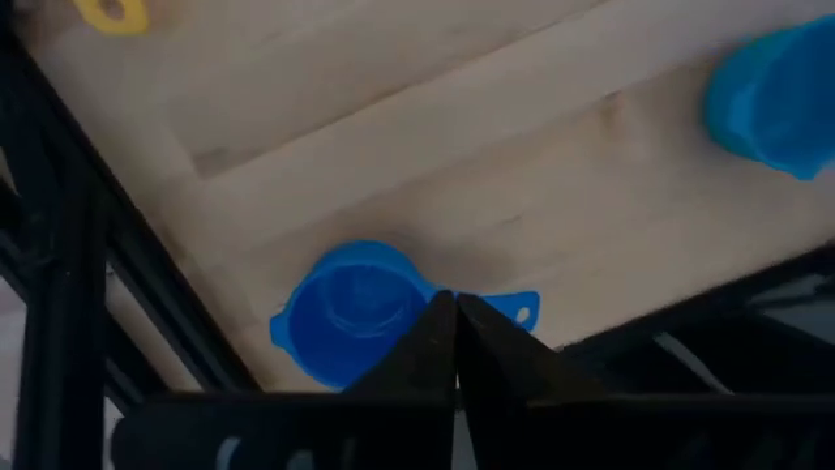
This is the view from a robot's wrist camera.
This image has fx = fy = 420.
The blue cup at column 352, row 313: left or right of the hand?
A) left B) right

A

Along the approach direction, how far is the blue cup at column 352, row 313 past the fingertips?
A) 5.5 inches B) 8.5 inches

A

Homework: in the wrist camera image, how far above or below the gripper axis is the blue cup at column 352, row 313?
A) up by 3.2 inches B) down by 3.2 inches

B

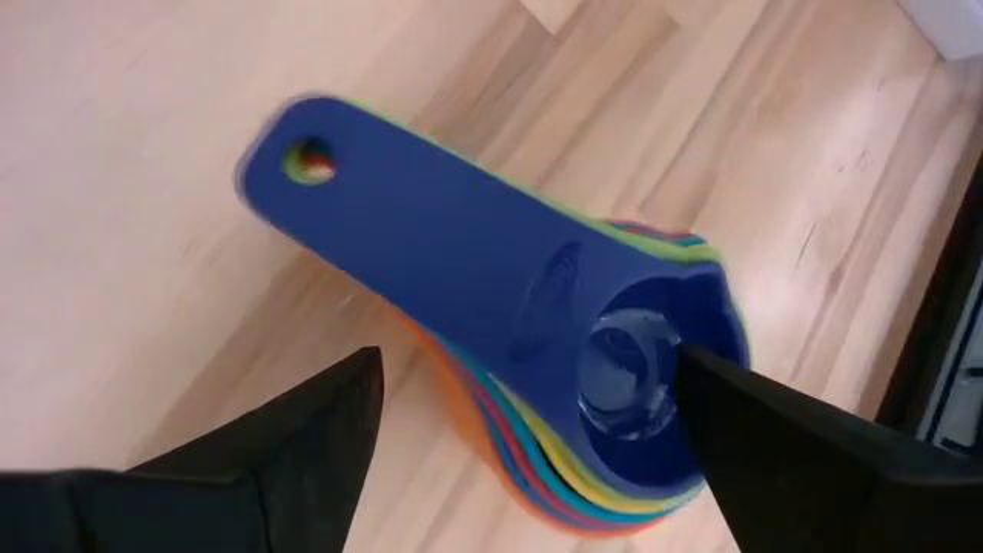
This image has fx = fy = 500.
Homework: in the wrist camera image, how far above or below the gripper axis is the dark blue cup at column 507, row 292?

up by 0.7 inches

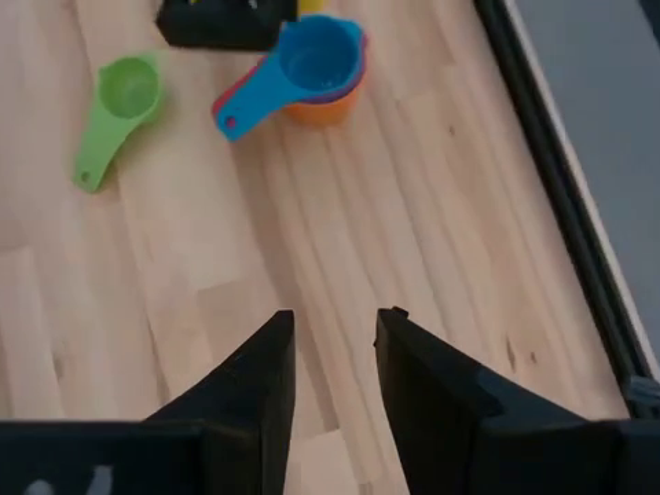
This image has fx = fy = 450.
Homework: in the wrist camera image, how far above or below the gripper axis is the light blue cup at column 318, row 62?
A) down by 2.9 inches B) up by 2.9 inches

B

